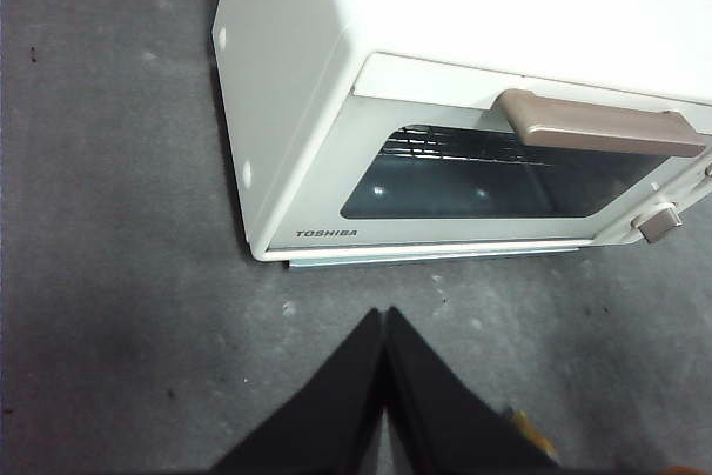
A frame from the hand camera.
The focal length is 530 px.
Q: With respect to the gripper, is the oven at x=354, y=6 located on the left or on the right?
[a] left
[b] right
A: a
Q: Forward gap along the gripper's pointing direction between gripper tips and the oven at x=354, y=6?
[a] 28.4 centimeters
[b] 11.6 centimeters
[c] 7.4 centimeters
[d] 18.1 centimeters
A: b
